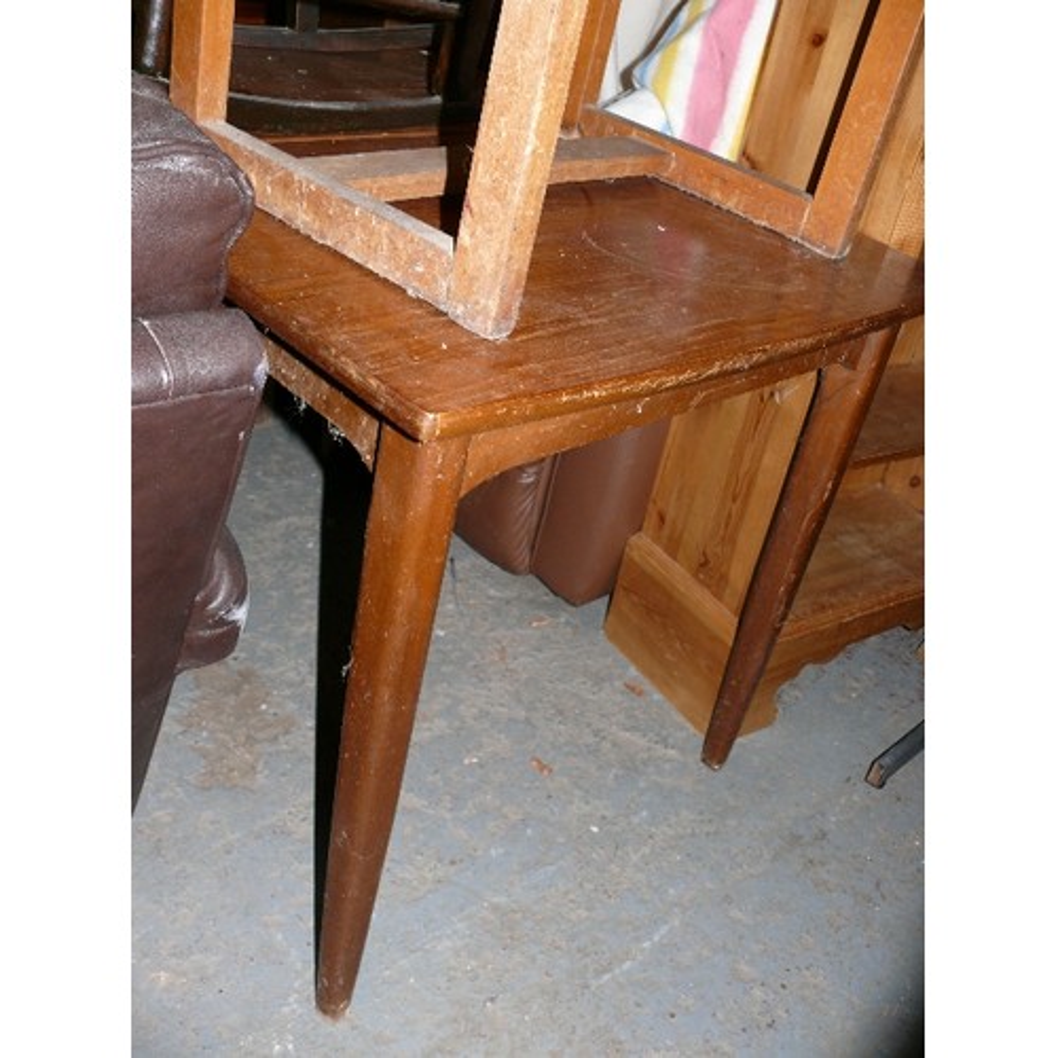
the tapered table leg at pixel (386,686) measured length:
0.70 m
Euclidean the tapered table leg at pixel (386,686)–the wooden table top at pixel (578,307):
0.54 m
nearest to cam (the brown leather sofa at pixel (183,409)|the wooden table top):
the brown leather sofa
